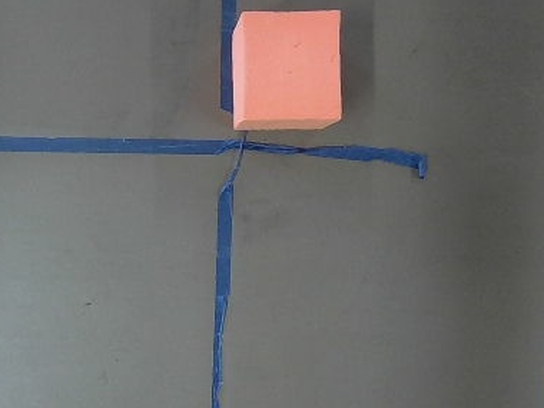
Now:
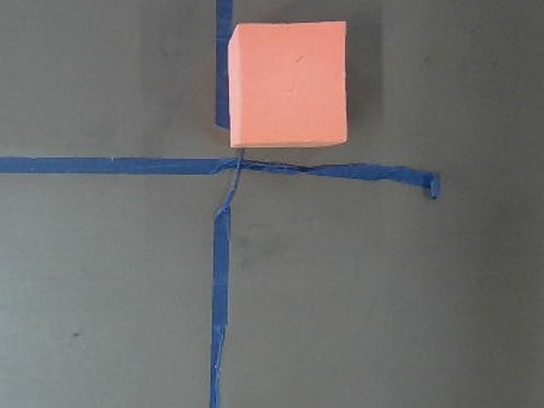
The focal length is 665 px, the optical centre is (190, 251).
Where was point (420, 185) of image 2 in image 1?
[408, 165]
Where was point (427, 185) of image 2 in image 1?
[415, 166]
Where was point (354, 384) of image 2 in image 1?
[347, 351]
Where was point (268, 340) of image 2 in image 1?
[268, 309]
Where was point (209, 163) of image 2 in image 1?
[214, 144]
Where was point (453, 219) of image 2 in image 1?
[439, 197]
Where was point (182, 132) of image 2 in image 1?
[189, 115]
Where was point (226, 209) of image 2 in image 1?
[230, 187]
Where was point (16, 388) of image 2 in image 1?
[31, 354]
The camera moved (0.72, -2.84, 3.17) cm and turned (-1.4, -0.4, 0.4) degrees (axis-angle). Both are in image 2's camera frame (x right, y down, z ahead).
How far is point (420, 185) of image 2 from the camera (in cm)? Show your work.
Same point in image 1: (408, 165)
Lens distortion: small
Corrected for the turn = (408, 165) rotated by (1.4, 0.4, -0.4) degrees = (413, 147)
Shift in y = 147 - 185 = -38 px
Pixels from centre = 147 - 251 = -104 px
Depth = (focal length · move down - pixels from centre · move ahead) / shift = (665 · (-2.84) - (-104) · 3.17) / (-38) = (-1888.6 - (-329.68)) / (-38) = -1558.92 / (-38) = 41.0 cm
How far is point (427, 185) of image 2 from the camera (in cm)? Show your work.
Same point in image 1: (415, 166)
Lens distortion: small
Corrected for the turn = (415, 166) rotated by (1.4, 0.4, -0.4) degrees = (420, 148)
Shift in y = 148 - 185 = -37 px
Pixels from centre = 148 - 251 = -103 px
Depth = (focal length · move down - pixels from centre · move ahead) / shift = (665 · (-2.84) - (-103) · 3.17) / (-37) = (-1888.6 - (-326.51)) / (-37) = -1562.09 / (-37) = 42.2 cm
